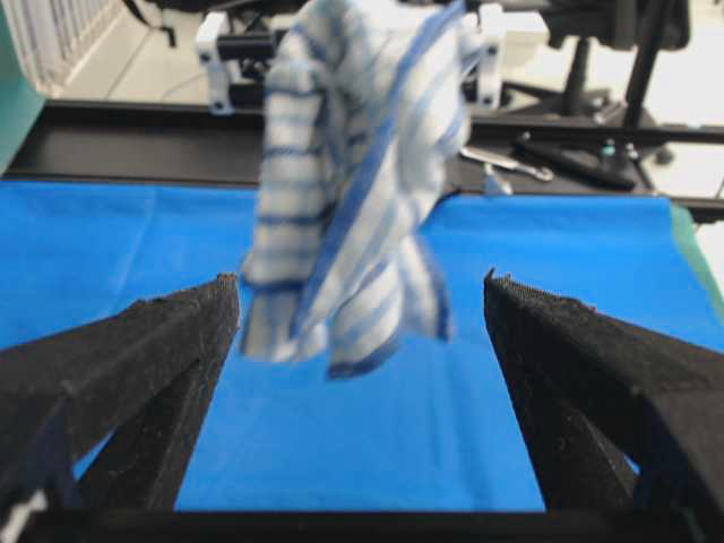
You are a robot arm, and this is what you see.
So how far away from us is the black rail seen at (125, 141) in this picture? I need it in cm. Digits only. 84.1
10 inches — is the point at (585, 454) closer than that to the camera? yes
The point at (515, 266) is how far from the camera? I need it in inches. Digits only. 25.8
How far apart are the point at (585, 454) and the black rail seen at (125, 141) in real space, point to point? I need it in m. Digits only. 0.800
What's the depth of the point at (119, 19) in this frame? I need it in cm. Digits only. 317.8
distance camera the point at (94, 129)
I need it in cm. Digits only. 86.7
